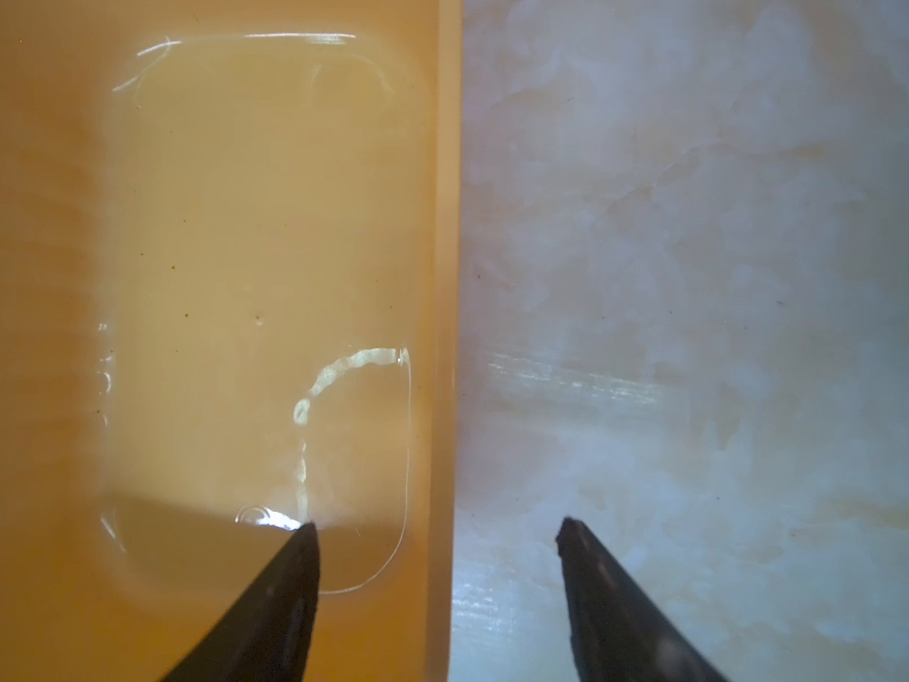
Along the gripper's pointing direction, how far is the fingertip plane from the yellow tub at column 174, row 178?
1. 11 cm
2. 6 cm
Answer: 1.
I need to center on the yellow tub. Shift left or right?
1. left
2. right
Answer: 1.
In the gripper frame, how far must I translate up or down so I'm aligned with the yellow tub?
1. 7 cm down
2. 7 cm up
Answer: 2.
